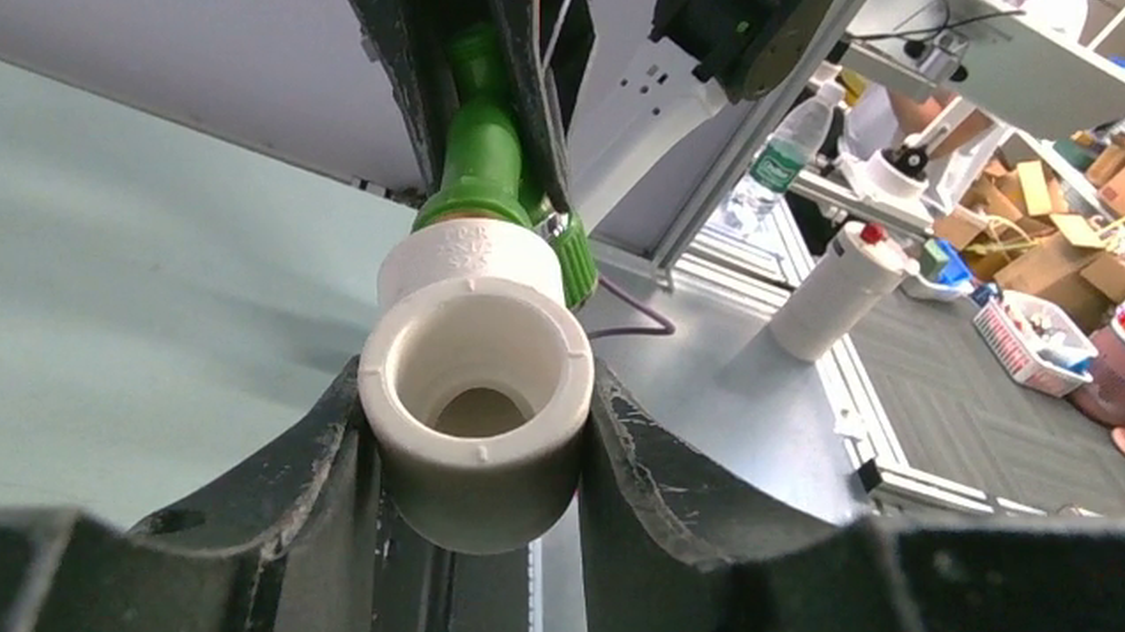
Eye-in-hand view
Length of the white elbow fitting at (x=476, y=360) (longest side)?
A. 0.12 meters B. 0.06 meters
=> B. 0.06 meters
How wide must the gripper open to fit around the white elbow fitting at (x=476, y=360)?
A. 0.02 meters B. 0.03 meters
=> B. 0.03 meters
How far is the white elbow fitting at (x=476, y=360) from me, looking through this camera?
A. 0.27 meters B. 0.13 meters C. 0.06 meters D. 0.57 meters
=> B. 0.13 meters
